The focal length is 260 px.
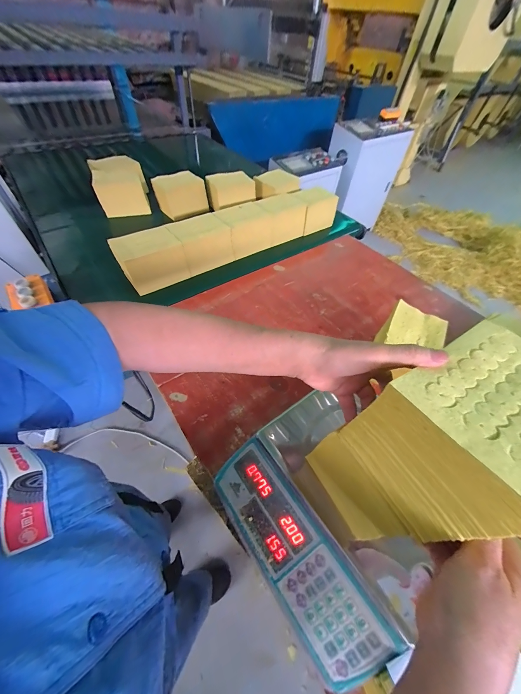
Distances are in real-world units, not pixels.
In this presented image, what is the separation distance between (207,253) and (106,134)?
4.326 feet

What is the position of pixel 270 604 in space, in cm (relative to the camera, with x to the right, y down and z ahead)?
(3.9, 105.1, 104.0)

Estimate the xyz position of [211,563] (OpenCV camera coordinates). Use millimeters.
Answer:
(-200, 874, 1031)

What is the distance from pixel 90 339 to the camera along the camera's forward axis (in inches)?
9.46

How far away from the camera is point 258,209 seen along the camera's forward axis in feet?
2.946

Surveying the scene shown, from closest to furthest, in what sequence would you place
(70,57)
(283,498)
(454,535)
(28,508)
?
(28,508) → (454,535) → (283,498) → (70,57)

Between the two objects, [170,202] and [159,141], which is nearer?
[170,202]

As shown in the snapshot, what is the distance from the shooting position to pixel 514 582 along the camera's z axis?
0.612ft

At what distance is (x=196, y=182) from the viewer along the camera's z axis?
96.8cm

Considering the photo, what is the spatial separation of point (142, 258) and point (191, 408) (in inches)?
16.66

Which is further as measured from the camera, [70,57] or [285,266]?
[70,57]

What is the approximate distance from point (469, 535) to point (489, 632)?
0.053 meters

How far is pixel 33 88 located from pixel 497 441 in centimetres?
277.0

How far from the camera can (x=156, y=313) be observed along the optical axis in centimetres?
27.0

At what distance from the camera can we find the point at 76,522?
198 millimetres

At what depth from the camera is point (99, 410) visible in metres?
0.264

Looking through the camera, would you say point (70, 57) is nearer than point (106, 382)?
No

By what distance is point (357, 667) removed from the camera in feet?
0.981

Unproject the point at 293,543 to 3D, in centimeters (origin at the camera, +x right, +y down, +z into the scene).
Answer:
(4.6, 27.9, 36.2)

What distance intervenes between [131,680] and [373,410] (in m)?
0.267

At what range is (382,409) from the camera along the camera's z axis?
228mm

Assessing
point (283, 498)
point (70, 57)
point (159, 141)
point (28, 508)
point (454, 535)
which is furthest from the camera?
point (159, 141)

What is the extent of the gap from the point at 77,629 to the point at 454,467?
0.932 ft
